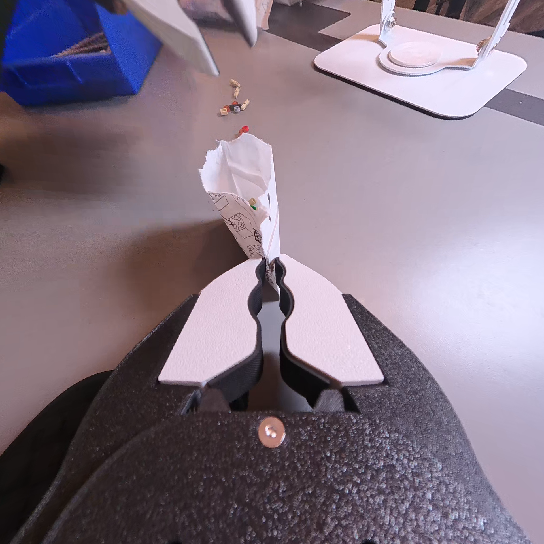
**Question:** Need to know if the scattered small bricks near (235, 106) is further from the camera than the spot at (476, 281).
**Answer:** Yes.

**Question:** Compute the depth of the spot at (467, 387) in camera coordinates. [cm] Reply in plain English.
**Answer:** In camera coordinates, the spot at (467, 387) has a depth of 13.6 cm.

**Question:** How far off is the torn white paper bag near (244, 188) from whoever took this picture in cm? Reply in plain English.
**Answer:** Measured from the camera, the torn white paper bag near (244, 188) is 13.5 cm away.

**Question:** Next, the distance between the spot at (372, 180) and the counter near (412, 235). [cm] Reply in plain English.
**Answer:** The Euclidean distance from the spot at (372, 180) to the counter near (412, 235) measures 6.8 cm.

**Question:** Seen from the camera, which is farther off, the spot at (463, 10) or the counter near (412, 235)? Reply in plain English.
**Answer:** As for the spot at (463, 10) and the counter near (412, 235), the farther away is the spot at (463, 10).

**Question:** Please tell me the depth of the spot at (427, 266) as seen from the camera. [cm] Reply in plain English.
**Answer:** The spot at (427, 266) is at a depth of 17.3 cm.

